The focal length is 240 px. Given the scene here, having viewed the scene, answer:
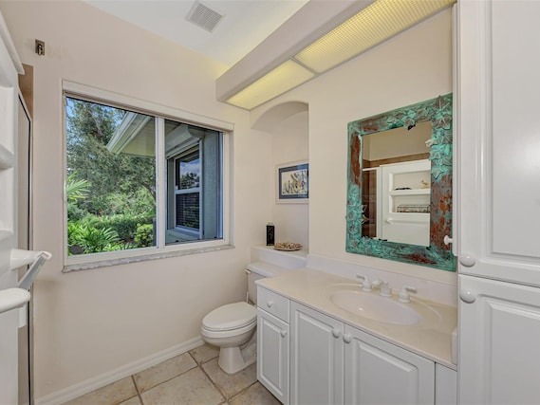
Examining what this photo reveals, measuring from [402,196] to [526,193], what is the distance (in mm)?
837

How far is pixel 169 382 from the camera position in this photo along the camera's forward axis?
1751 millimetres

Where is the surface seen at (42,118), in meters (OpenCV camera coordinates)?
(-1.48, -0.55, 1.50)

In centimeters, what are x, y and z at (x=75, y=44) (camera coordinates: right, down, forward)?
(-136, -111, 161)

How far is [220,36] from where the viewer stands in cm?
197

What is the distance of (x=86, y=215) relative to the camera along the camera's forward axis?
1754 mm

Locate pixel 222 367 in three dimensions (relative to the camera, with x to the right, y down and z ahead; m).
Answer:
(-0.39, 1.32, 1.88)

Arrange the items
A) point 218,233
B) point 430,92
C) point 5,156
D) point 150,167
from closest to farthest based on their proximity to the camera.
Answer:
point 5,156 < point 430,92 < point 150,167 < point 218,233

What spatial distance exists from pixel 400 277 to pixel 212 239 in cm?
174

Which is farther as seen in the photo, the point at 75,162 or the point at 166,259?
the point at 166,259

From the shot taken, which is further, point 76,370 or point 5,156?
point 76,370

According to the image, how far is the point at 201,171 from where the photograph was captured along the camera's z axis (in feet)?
8.02

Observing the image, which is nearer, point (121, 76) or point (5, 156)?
point (5, 156)

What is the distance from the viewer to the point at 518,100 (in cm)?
71

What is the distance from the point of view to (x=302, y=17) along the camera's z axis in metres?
1.50

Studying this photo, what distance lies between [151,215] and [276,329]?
4.64 ft

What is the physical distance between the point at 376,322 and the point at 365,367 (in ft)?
0.66

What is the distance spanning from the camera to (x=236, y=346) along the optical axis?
1.89 meters

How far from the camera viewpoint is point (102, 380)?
5.57 feet

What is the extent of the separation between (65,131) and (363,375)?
7.63ft

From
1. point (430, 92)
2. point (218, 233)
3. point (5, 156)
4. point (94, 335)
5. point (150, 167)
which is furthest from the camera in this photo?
point (218, 233)

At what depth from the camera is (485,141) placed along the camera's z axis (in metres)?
0.77

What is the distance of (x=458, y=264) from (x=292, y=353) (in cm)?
103
